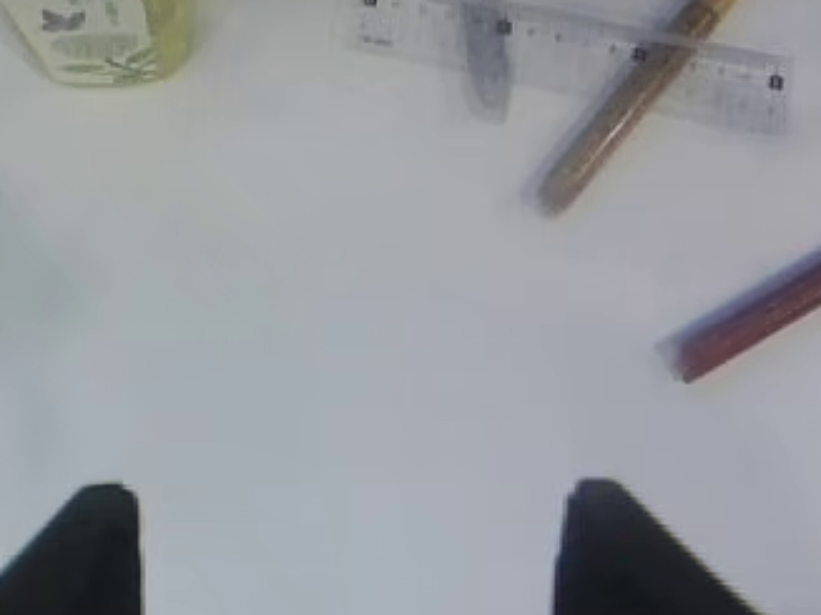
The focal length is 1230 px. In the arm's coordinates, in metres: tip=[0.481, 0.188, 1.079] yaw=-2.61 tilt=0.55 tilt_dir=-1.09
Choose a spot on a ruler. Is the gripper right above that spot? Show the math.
Ruler: at (400, 18)
Going straight down, the gripper lands at: (305, 496)
Offset right in the picture: about 0.033 m
Offset up in the picture: about 0.175 m
Picture right, in the arm's axes = (cos(yaw), sin(yaw)) = (cos(-2.61), sin(-2.61)) = (-0.862, -0.507)
Picture up, in the arm's axes = (-sin(yaw), cos(yaw)) = (0.507, -0.862)
Move = offset right * picture right + offset up * picture up = 0.033 * (-0.862, -0.507) + 0.175 * (0.507, -0.862) = (0.060, -0.168) m
Goal = tip + move = (0.481, 0.188) + (0.060, -0.168) = (0.541, 0.020) m
Length of the move = sqrt(0.060^2 + (-0.168)^2) = 0.178 m
Lined up (within 0.02 m)? 0.178 >= 0.02, so no
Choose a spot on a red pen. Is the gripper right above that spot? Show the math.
Red pen: at (767, 310)
Going straight down, the gripper lands at: (305, 496)
Offset right in the picture: about 0.161 m
Offset up in the picture: about 0.067 m
Picture right, in the arm's axes = (cos(yaw), sin(yaw)) = (cos(-2.61), sin(-2.61)) = (-0.862, -0.507)
Picture up, in the arm's axes = (-sin(yaw), cos(yaw)) = (0.507, -0.862)
Move = offset right * picture right + offset up * picture up = 0.161 * (-0.862, -0.507) + 0.067 * (0.507, -0.862) = (-0.105, -0.139) m
Goal = tip + move = (0.481, 0.188) + (-0.105, -0.139) = (0.376, 0.049) m
Length of the move = sqrt((-0.105)^2 + (-0.139)^2) = 0.174 m
Lined up (within 0.02 m)? 0.174 >= 0.02, so no
